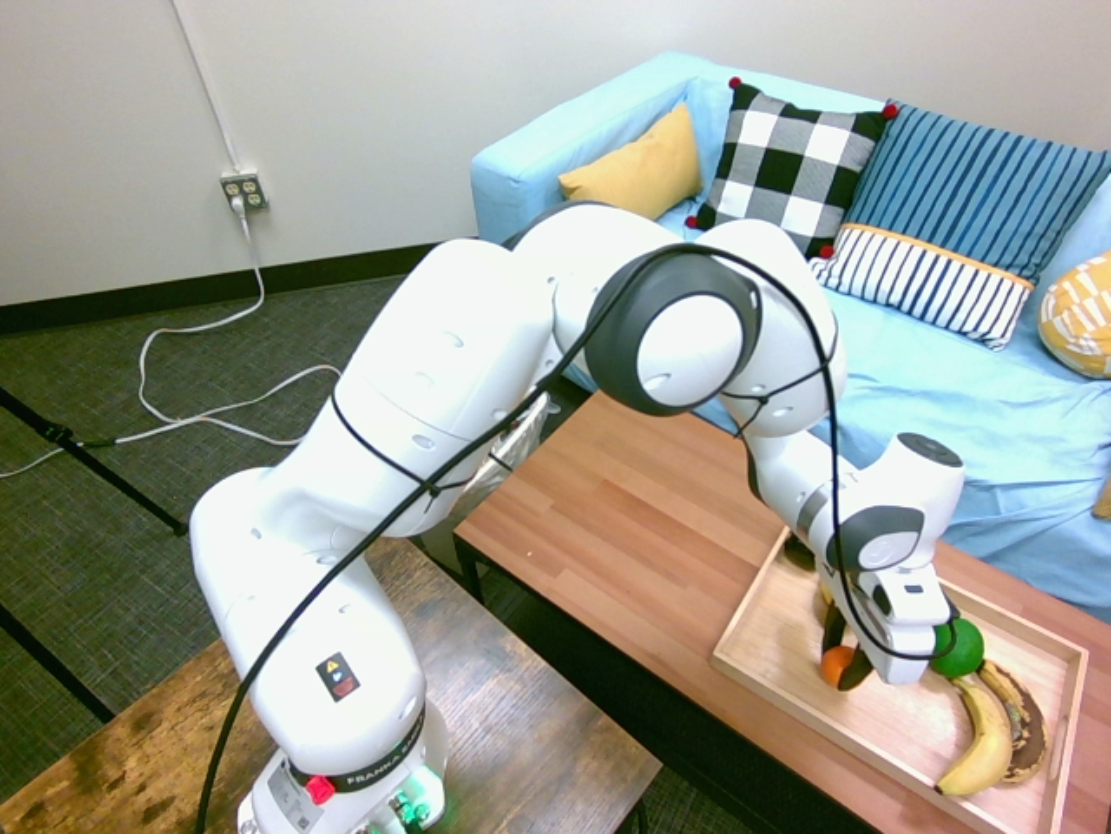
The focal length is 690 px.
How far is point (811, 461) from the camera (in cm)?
72.6
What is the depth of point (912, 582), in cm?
73.6
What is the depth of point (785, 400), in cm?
52.0
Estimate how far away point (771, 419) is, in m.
0.54
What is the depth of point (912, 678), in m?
0.74
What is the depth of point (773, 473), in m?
0.74
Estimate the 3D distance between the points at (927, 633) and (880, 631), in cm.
5.0
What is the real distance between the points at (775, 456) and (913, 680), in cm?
28.2
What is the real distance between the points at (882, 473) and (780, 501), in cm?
10.5
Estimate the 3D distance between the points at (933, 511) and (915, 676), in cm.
18.5
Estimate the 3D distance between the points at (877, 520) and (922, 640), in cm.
16.7
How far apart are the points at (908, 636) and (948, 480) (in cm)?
17.1
